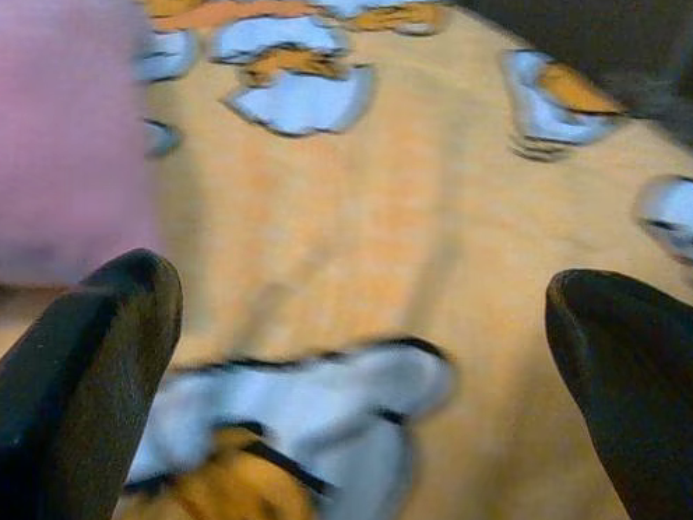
* **distance camera to the spot at pixel (235, 229):** 34.1 cm
* **the spot at pixel (2, 174) camera range:** 22.8 cm
* **range to the spot at pixel (419, 482):** 32.1 cm
